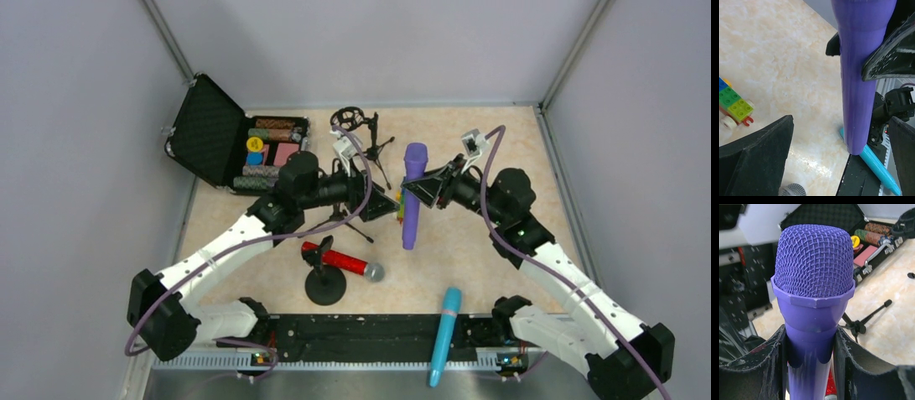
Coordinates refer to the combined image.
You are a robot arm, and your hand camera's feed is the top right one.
- Operator check: the block toy near column 720, row 96 left or right of TCP? Format: JSON
- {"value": "left"}
- After a 6.5 in push forward along its pointing axis, is the end effector still shy of the block toy near column 720, row 96? Format: JSON
- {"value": false}
